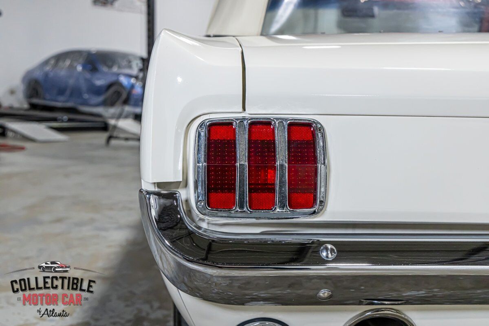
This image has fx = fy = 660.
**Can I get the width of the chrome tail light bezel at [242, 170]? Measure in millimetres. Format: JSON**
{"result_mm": 181}

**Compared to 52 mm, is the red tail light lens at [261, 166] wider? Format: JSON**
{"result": false}

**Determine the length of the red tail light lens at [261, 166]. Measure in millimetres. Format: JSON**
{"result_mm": 119}

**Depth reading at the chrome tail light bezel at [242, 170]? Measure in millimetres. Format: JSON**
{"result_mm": 901}

